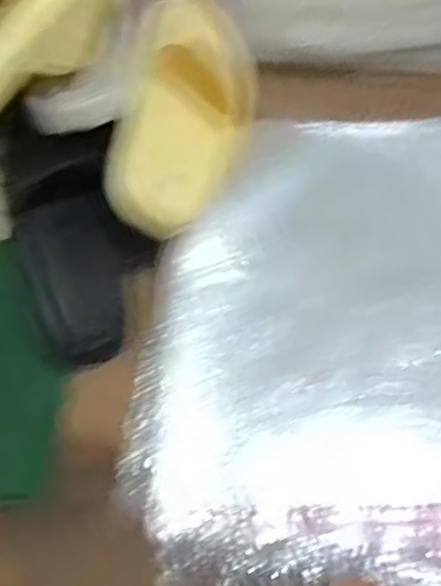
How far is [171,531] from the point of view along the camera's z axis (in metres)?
0.489

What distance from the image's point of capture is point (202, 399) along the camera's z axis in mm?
526

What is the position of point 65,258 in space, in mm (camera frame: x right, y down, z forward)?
(-136, -28, 595)

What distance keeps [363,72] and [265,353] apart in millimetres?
399

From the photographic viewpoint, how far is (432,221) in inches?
23.81

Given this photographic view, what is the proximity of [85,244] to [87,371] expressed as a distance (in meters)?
0.115

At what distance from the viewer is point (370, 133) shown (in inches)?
25.27

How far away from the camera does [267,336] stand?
1.828 ft

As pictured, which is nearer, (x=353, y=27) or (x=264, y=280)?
(x=264, y=280)

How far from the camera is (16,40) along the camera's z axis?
554mm

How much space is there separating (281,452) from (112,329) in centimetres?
18.1

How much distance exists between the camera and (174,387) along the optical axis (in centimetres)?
53.3

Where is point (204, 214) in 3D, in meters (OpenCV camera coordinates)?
(-0.013, -0.065, 0.579)

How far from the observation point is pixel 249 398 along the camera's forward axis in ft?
1.732

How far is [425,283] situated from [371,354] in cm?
8.6

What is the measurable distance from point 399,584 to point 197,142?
1.302 ft

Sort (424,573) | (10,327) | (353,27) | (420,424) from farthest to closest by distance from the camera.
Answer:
(353,27)
(10,327)
(420,424)
(424,573)

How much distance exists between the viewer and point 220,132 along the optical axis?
1.953ft

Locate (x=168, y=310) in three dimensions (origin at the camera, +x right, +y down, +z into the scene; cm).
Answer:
(-4.3, 1.6, 55.6)

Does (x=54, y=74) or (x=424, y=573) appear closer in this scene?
(x=424, y=573)

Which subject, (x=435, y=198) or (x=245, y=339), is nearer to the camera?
(x=245, y=339)

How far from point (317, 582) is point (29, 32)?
0.484 metres

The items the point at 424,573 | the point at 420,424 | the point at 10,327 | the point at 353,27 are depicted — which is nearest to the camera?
the point at 424,573
